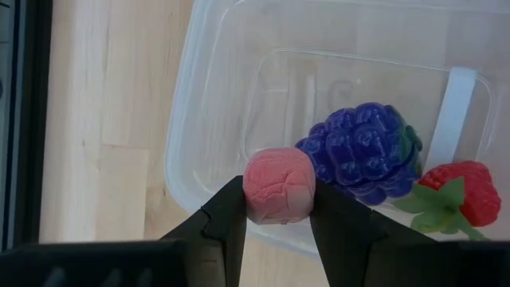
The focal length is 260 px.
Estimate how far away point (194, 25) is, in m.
0.129
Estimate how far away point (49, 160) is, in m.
0.223
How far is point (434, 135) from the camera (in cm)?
13.9
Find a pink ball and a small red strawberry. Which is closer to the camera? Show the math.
Pink ball: at (279, 179), depth ≈ 8.9 cm
Small red strawberry: at (480, 207), depth ≈ 11.0 cm
Compare the depths: 8.9 < 11.0
Answer: pink ball
